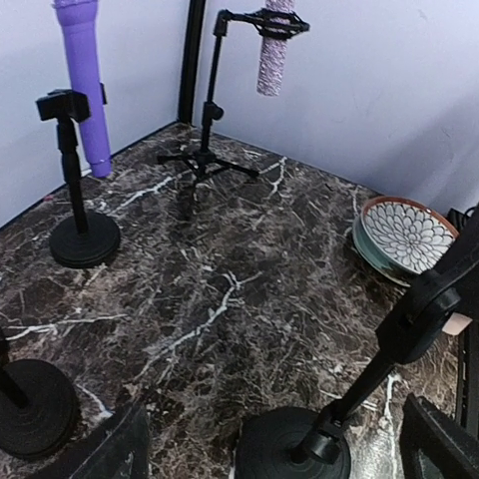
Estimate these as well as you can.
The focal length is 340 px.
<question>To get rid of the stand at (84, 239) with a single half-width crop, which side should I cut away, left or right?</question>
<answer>left</answer>
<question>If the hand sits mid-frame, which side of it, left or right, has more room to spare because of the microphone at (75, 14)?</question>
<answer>right</answer>
